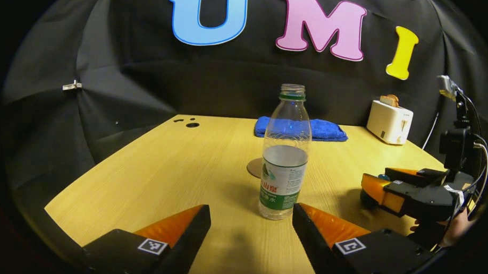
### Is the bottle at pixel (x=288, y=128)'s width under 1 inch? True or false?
false

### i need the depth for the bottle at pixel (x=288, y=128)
roughly 7.1 inches

